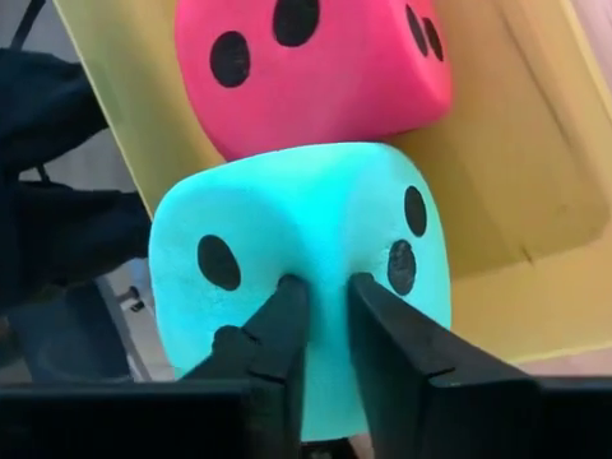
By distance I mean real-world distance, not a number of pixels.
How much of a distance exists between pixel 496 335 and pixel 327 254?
0.425 feet

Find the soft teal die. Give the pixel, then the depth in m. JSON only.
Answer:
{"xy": [304, 211], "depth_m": 0.104}

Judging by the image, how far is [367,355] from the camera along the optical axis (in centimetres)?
8.6

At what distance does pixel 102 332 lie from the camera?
3.499 ft

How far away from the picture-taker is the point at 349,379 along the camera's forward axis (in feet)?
0.34

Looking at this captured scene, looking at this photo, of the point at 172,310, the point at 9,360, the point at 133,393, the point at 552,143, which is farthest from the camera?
the point at 9,360

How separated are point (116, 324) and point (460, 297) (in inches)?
43.44

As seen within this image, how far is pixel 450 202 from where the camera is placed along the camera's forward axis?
0.615 ft

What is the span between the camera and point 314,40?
4.89 inches

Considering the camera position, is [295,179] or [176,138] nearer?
[295,179]

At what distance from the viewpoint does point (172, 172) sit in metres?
0.22

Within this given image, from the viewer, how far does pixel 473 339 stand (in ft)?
0.65

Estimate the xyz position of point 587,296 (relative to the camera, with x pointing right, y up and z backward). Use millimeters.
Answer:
(116, -28, -174)

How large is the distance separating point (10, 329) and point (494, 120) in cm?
148.6

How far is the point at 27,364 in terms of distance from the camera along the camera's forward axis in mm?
1237

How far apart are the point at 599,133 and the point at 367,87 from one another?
0.10 meters

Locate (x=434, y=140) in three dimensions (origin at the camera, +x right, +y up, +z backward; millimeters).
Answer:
(56, 39, -183)

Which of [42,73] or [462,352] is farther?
[42,73]
